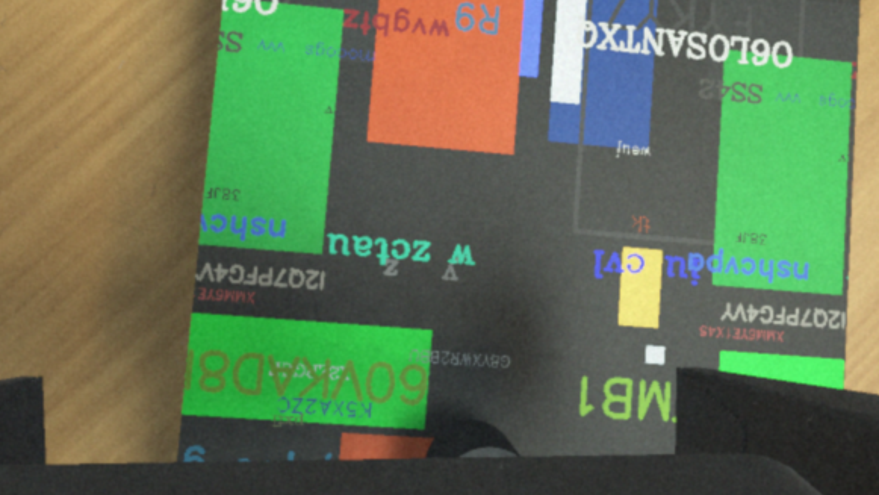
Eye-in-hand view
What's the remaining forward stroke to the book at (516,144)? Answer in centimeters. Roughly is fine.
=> 4 cm
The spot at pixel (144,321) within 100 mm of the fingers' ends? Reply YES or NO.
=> YES
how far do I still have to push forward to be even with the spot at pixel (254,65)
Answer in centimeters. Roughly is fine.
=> 4 cm
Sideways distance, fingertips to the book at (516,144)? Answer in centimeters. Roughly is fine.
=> right by 3 cm
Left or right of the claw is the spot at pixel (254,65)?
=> left
